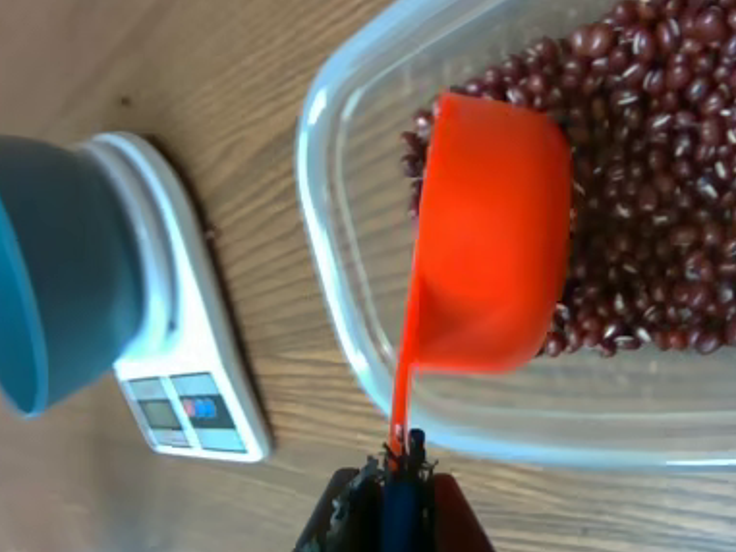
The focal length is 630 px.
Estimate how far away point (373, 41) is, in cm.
15.9
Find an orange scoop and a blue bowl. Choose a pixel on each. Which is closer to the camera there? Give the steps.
Orange scoop: at (493, 203), depth ≈ 12.0 cm
Blue bowl: at (29, 220), depth ≈ 30.1 cm
Comparison: 12.0 < 30.1
Answer: orange scoop
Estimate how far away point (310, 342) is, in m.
0.33
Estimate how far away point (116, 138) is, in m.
0.38
